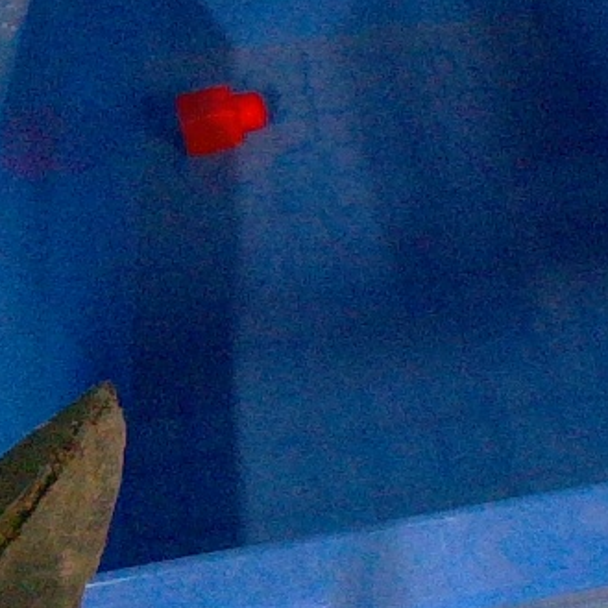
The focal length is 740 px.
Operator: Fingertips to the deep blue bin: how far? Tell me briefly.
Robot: I estimate 8.1cm.
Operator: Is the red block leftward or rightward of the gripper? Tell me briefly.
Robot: Left, as far as I can tell.
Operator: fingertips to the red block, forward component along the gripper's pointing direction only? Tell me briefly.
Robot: It's 39.6cm.
